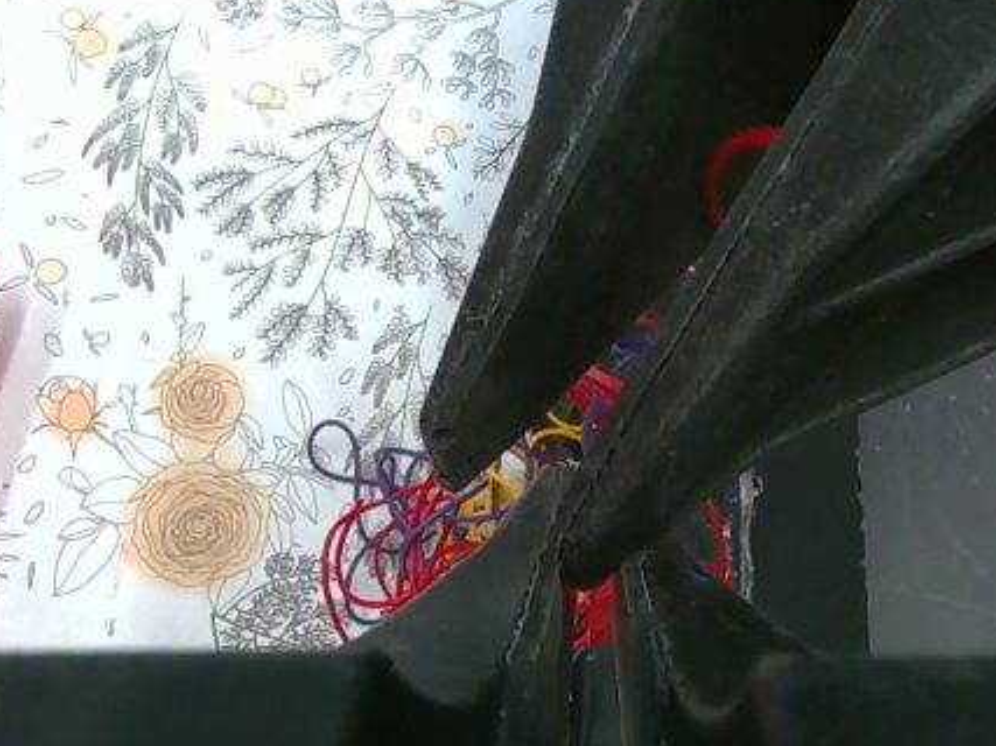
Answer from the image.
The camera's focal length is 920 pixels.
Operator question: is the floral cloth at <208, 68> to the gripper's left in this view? yes
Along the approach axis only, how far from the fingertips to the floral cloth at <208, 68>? Around 22.4 cm forward.
